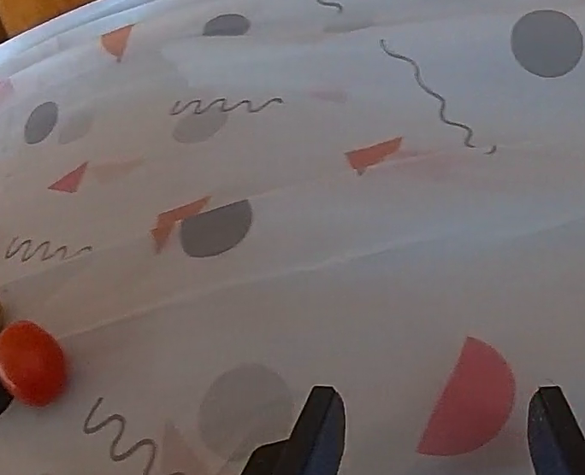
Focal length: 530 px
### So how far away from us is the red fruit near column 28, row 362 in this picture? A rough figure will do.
Looks like 6 inches.

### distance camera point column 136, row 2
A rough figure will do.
15 inches.

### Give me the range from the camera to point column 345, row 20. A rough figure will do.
Somewhere near 11 inches.

